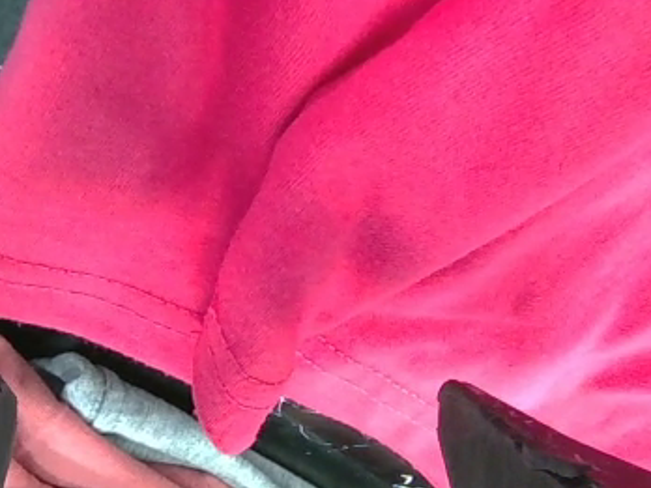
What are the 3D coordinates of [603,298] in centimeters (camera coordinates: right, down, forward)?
(5.1, 1.0, 14.0)

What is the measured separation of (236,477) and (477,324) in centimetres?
9.9

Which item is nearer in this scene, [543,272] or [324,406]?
[543,272]

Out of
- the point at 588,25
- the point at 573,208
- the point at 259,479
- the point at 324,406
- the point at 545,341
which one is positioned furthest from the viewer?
the point at 259,479

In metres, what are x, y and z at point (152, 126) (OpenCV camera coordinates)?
(-0.028, -0.019, 0.117)

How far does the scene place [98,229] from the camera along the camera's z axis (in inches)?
5.17

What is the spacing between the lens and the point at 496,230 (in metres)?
0.12

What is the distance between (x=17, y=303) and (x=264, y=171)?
6.1 cm

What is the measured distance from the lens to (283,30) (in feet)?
0.34

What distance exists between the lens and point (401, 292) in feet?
0.47

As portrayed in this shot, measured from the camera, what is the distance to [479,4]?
0.09 meters

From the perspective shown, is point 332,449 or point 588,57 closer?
point 588,57

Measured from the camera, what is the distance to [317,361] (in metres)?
0.17

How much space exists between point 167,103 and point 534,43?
0.177 feet

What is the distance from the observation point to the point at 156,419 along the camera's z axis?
19.7 centimetres

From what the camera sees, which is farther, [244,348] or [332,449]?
[332,449]

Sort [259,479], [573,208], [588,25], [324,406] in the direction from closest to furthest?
[588,25] → [573,208] → [324,406] → [259,479]

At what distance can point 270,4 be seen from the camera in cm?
10.1

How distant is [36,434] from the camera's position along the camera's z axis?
0.18 m

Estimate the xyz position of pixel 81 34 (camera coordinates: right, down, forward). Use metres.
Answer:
(-0.035, -0.030, 0.103)

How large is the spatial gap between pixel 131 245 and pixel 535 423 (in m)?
0.08

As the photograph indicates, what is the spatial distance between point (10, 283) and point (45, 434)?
2.53 inches

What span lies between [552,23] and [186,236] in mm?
72
